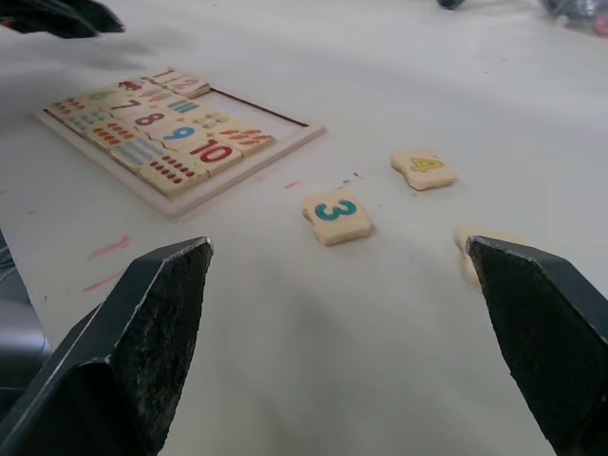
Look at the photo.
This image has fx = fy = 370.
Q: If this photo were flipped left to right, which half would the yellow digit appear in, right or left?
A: left
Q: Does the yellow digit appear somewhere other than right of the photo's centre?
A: no
